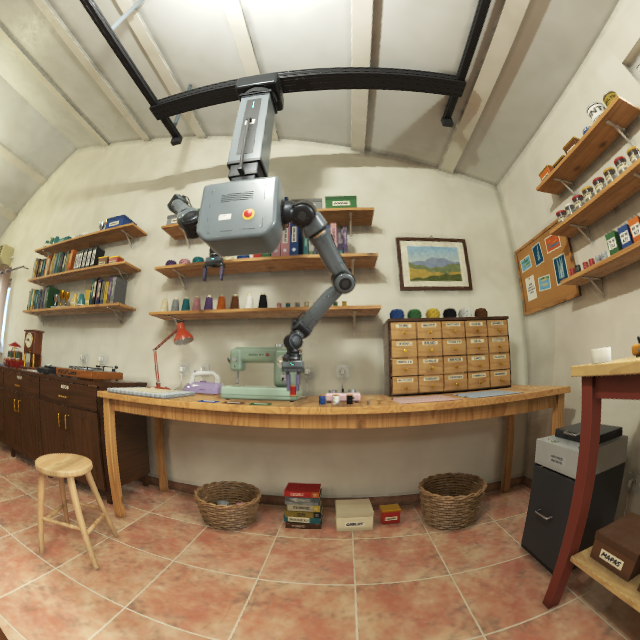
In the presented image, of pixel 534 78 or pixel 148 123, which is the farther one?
pixel 148 123

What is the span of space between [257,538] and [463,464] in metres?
1.36

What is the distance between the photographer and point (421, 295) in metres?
1.89

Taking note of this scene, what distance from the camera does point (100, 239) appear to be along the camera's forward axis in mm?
2075

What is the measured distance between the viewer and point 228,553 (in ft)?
3.55

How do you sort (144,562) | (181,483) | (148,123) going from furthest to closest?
1. (148,123)
2. (181,483)
3. (144,562)

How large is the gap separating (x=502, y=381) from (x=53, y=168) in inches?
206.41

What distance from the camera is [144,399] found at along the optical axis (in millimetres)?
1267

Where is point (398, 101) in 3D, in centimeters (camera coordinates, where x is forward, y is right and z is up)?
(154.1, 51.0, 141.9)

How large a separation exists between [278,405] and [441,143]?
6.682ft

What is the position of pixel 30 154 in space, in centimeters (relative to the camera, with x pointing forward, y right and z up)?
(203.7, -358.3, 204.8)

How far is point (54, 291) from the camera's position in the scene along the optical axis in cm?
202.6

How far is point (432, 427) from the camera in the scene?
1.74 meters

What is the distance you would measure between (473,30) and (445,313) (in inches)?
64.19

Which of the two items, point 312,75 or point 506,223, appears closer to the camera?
point 312,75

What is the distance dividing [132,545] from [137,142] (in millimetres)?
3473

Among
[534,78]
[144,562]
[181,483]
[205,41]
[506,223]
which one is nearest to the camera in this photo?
[144,562]

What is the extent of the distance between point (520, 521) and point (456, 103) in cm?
248.8

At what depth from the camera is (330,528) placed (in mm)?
1397

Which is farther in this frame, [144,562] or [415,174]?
[415,174]

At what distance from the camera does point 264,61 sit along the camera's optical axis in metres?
1.41

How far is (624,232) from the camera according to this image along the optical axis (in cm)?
73.7

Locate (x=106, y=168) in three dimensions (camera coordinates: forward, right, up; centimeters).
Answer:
(237.2, -230.8, 163.8)
